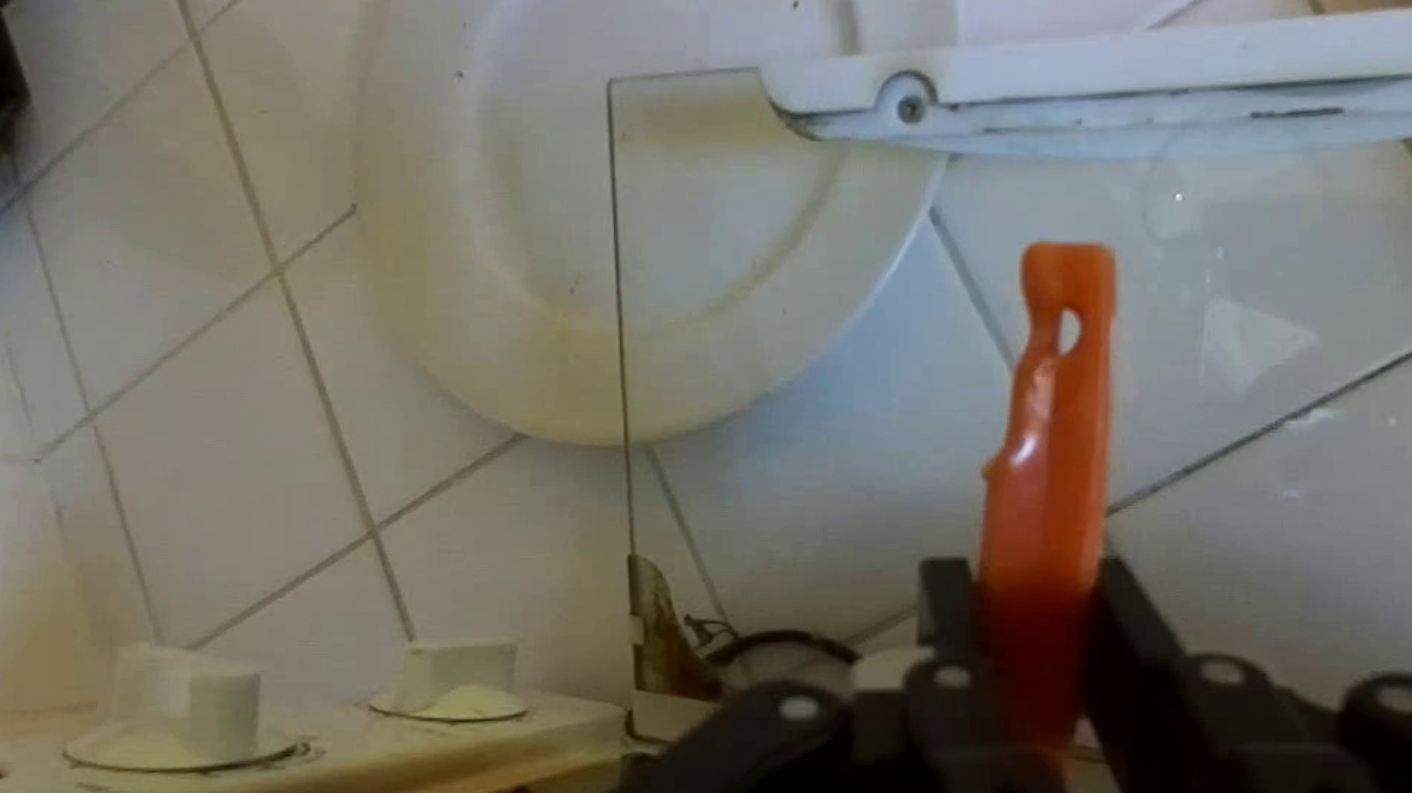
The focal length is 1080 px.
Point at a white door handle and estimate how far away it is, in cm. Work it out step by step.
Pixel: (1255, 74)
Edge pixels: (1264, 23), (1275, 148)
Size in pixels = √((1275 − 1264)² + (148 − 23)²) = 125 px
Real size ≈ 2.5 cm
Distance = focal length × real size / size in pixels = 1080 × 2.5 / 125 = 21.6 cm
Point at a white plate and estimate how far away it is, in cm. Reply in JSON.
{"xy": [430, 289], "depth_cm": 35.8}
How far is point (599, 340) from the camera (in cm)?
33.6
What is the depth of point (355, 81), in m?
0.401
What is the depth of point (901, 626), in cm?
30.8
